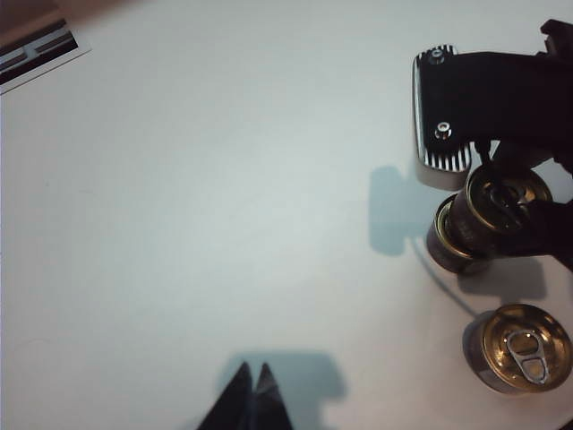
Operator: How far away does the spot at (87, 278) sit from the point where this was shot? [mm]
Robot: About 350 millimeters.
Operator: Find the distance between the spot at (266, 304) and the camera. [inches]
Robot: About 12.7 inches.
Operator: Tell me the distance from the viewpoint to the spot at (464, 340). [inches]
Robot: About 11.6 inches.
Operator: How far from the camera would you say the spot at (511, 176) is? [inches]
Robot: About 9.6 inches.
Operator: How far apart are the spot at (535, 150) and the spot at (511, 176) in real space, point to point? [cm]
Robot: About 2.5 centimeters.
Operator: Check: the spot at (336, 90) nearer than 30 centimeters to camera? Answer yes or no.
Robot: No.
